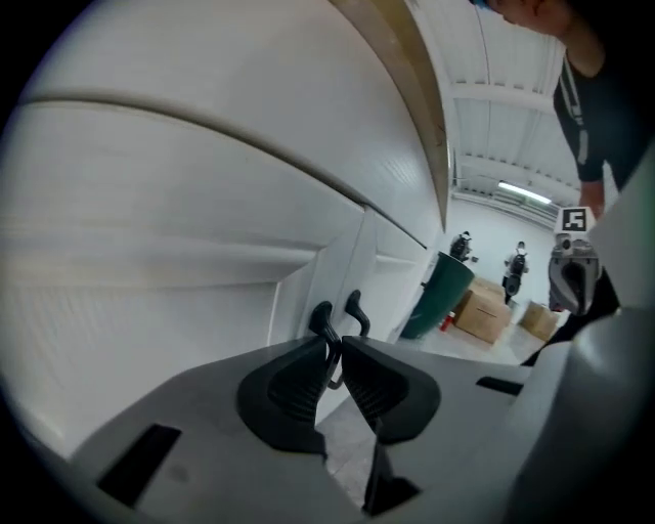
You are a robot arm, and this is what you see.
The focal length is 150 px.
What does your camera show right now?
Your gripper is at the dark handles of a white panelled cabinet, with a person in dark clothes, cardboard boxes and a green bin in the room to the right.
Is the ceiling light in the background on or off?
The ceiling light is on.
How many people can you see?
One person
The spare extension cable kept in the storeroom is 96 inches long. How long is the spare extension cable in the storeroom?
96 inches
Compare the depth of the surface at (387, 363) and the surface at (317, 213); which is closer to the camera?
The surface at (387, 363) is closer.
